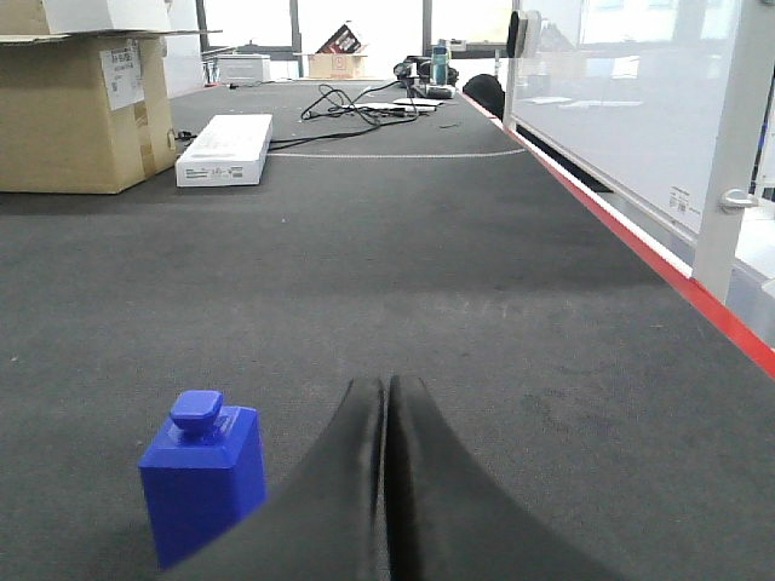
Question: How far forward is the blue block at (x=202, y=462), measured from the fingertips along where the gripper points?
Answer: About 12.4cm.

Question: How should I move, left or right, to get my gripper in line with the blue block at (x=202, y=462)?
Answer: Left.

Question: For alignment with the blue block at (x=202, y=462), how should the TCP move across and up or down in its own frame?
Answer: 8.3cm left, 10.9cm down.

